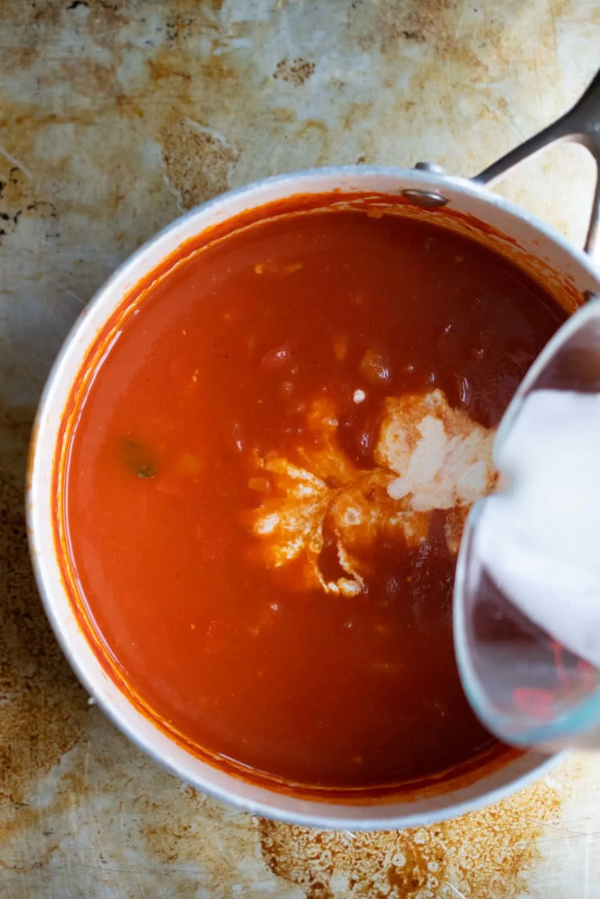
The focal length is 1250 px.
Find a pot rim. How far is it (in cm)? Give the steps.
Location: (40, 552)
Edge pixels: (260, 179), (274, 817)
Size in pixels = √((274 − 260)² + (817 − 179)²) = 638 px
Real size ≈ 21.0 cm
Depth = focal length × real size / size in pixels = 1250 × 21.0 / 638 = 41.1 cm
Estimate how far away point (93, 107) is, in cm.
46.6
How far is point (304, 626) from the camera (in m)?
0.439
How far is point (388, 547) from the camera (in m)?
0.442
